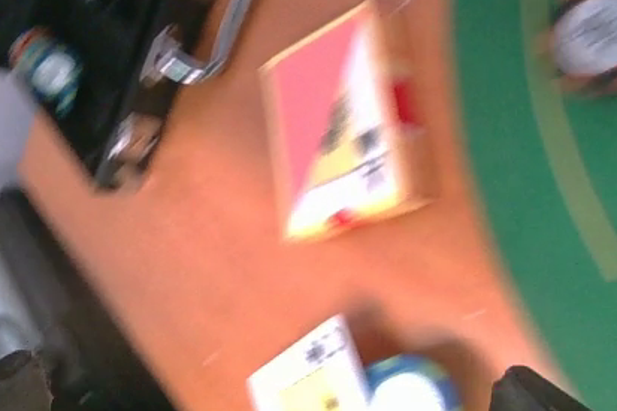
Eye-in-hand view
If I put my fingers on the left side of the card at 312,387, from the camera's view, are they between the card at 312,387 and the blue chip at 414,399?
no
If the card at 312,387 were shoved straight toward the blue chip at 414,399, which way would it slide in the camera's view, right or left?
right
